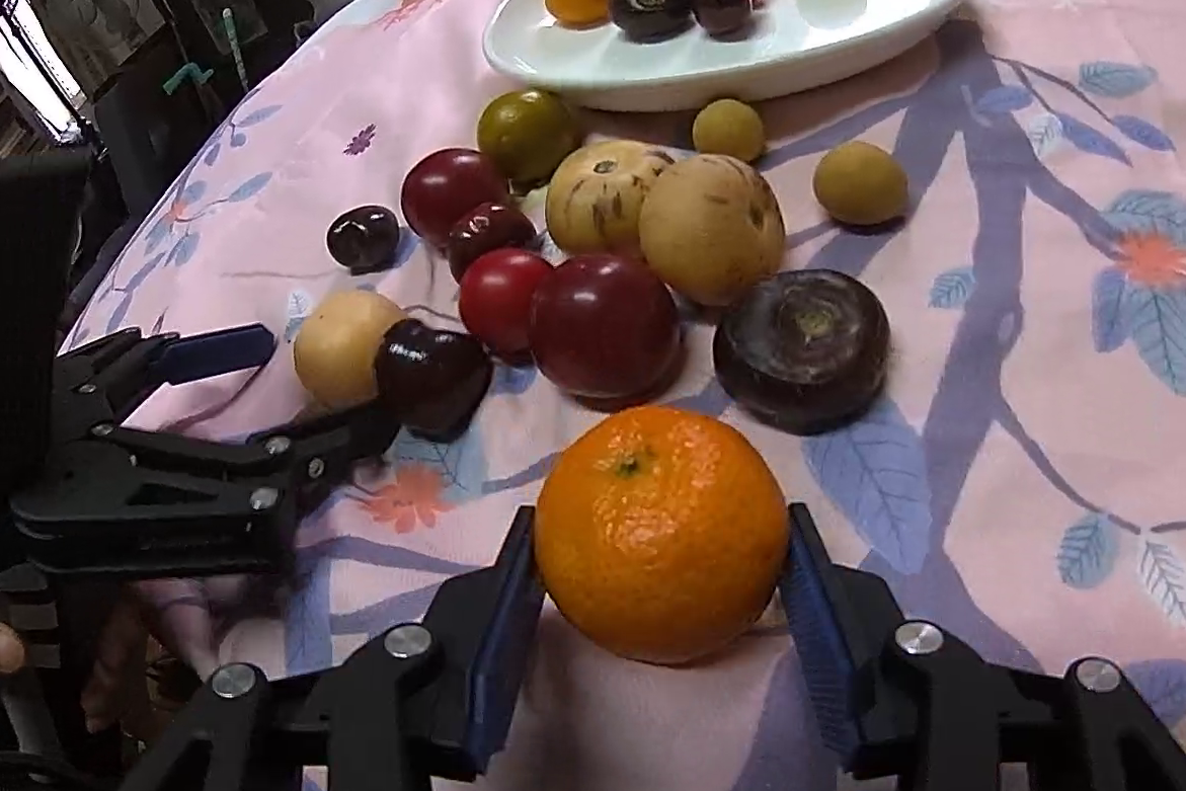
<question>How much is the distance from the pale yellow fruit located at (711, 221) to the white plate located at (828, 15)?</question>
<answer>Around 18.0 cm</answer>
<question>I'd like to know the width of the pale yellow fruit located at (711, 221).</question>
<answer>Around 3.9 cm</answer>
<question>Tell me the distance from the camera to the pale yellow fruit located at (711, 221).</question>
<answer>Around 15.6 cm</answer>
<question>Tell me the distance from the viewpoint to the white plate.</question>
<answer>Around 25.9 cm</answer>
